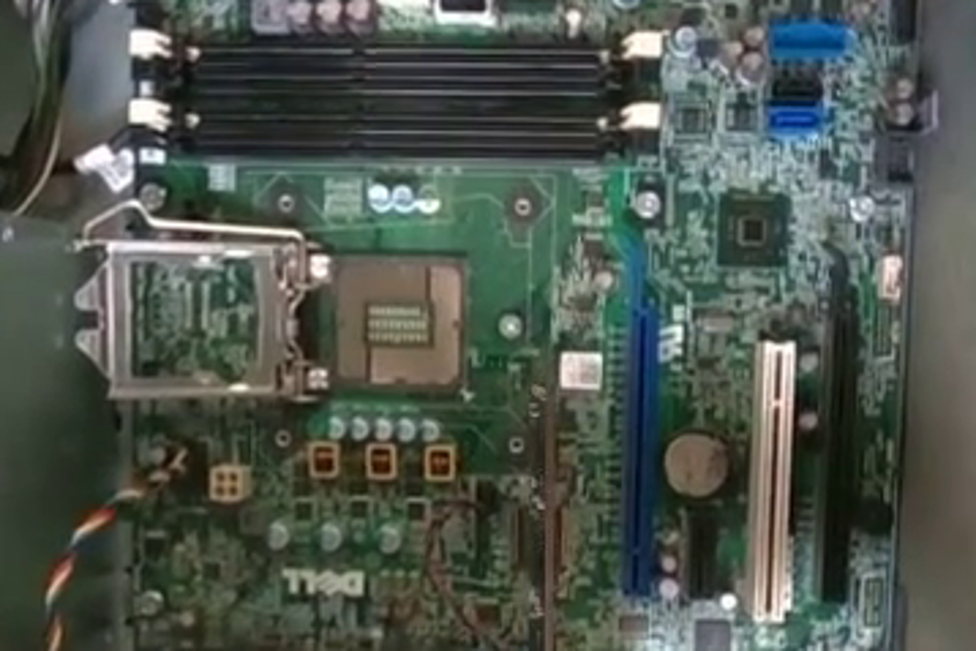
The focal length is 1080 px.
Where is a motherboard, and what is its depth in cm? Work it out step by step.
Location: (502, 300)
Opposite edges: (97, 291), (902, 345)
Apparent size = sqrt((902 - 97)^2 + (345 - 291)^2) = 807 px
Actual size: about 24.8 cm
Depth = focal length * actual size / apparent size = 1080 * 24.8 / 807 = 33.2 cm
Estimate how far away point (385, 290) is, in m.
0.34
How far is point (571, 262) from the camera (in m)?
0.34
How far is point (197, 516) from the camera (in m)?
0.35
